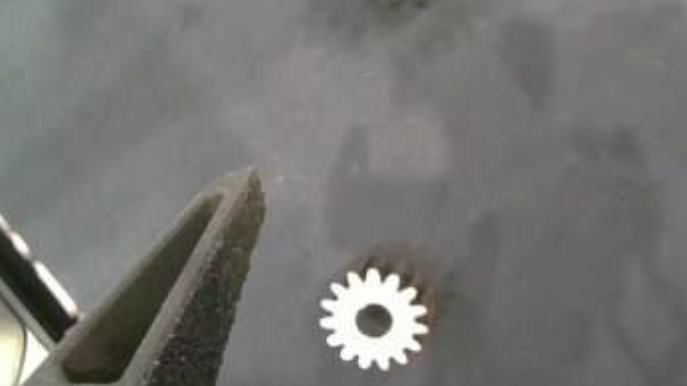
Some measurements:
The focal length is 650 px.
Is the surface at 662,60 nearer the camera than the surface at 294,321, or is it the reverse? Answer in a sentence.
Of the surface at 662,60 and the surface at 294,321, the camera is closer to the surface at 662,60.

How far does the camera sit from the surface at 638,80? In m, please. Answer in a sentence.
As far as I can tell, the surface at 638,80 is 0.228 m from the camera.

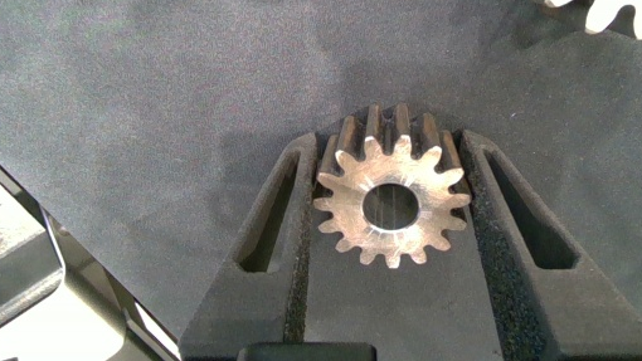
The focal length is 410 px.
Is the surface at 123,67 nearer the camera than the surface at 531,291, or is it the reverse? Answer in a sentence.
Of the surface at 123,67 and the surface at 531,291, the camera is closer to the surface at 531,291.

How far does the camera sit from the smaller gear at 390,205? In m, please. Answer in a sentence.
As far as I can tell, the smaller gear at 390,205 is 0.111 m from the camera.

